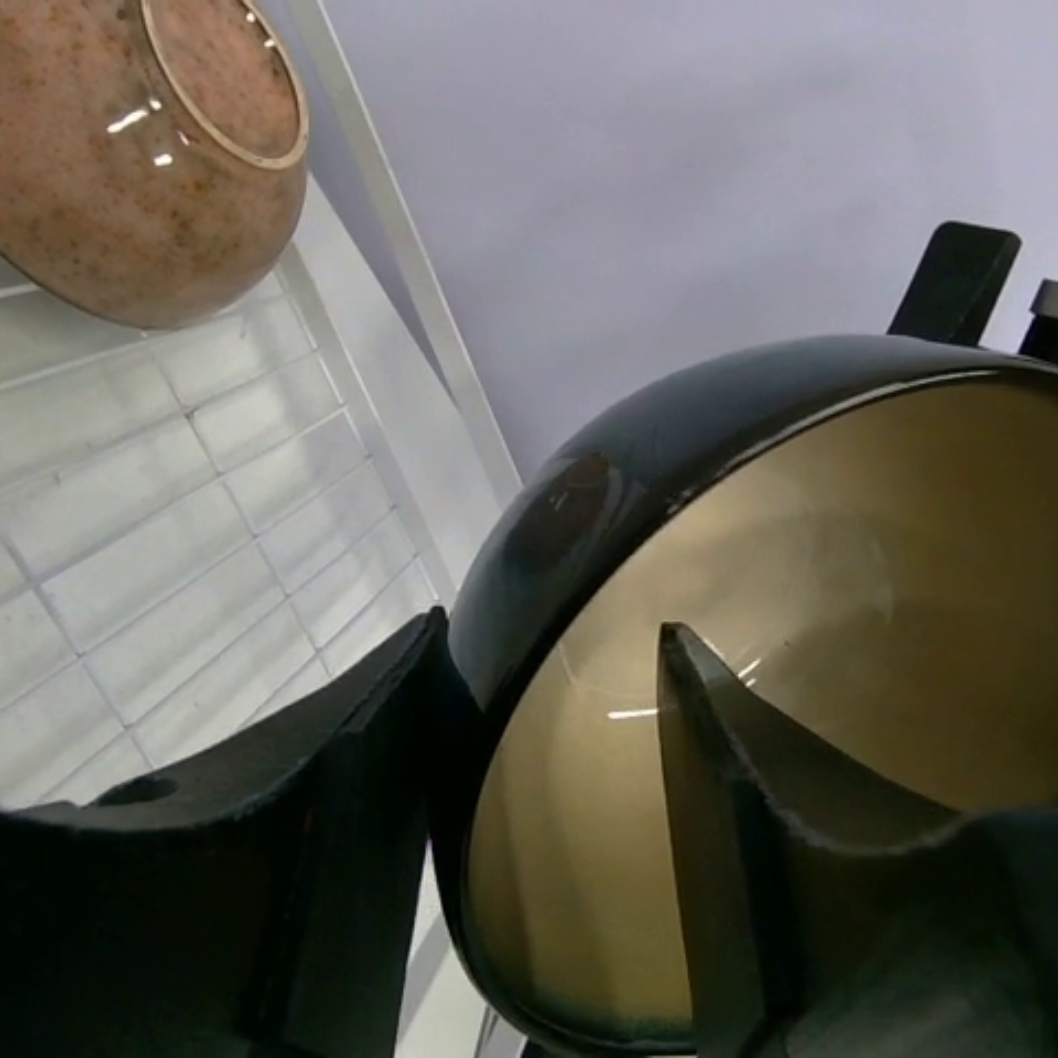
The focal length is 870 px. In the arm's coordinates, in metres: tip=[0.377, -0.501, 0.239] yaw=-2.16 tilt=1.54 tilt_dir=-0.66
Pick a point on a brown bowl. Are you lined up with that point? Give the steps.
Brown bowl: pixel (117, 142)
Going straight down, the gripper lands at: (553, 637)
Error right in the image ≈ -0.059 m
Error up in the image ≈ 0.157 m
Image right, in the arm's axes = (cos(yaw), sin(yaw)) = (cos(-2.16), sin(-2.16)) = (-0.556, -0.831)
Image up, in the arm's axes = (-sin(yaw), cos(yaw)) = (0.831, -0.556)
Move = error right · image right + error up · image up = -0.059 · (-0.556, -0.831) + 0.157 · (0.831, -0.556) = (0.163, -0.038) m
New position = tip + move = (0.377, -0.501) + (0.163, -0.038) = (0.540, -0.539) m
Length of the move = √(0.163² + (-0.038)²) = 0.167 m
Lined up (within 0.02 m)? 0.167 ≥ 0.02, so no
